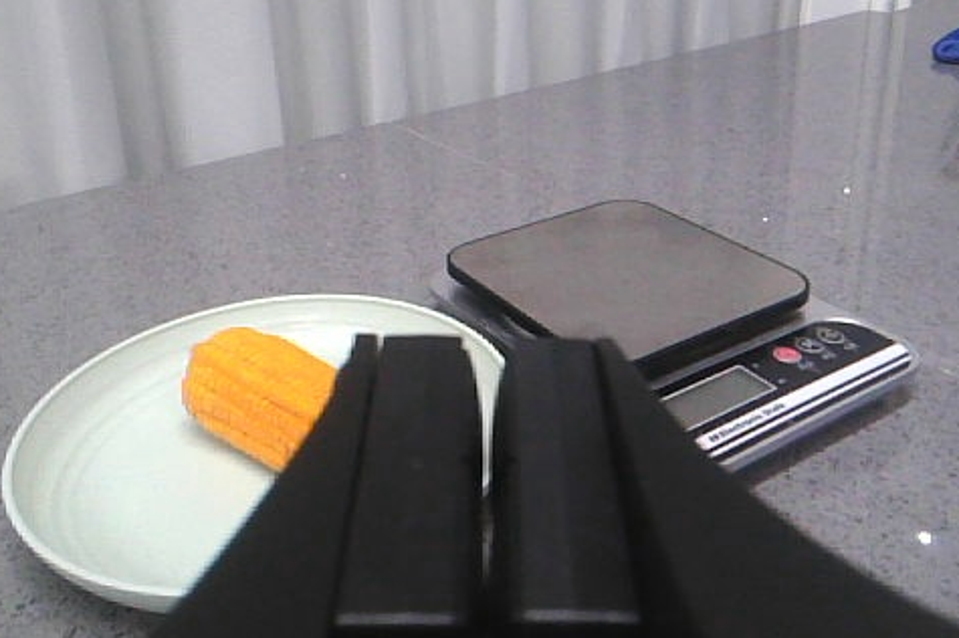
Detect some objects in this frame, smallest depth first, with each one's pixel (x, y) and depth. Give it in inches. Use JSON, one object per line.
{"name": "white plate", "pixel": [108, 479], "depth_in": 15.9}
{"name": "digital kitchen scale", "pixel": [733, 342], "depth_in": 17.8}

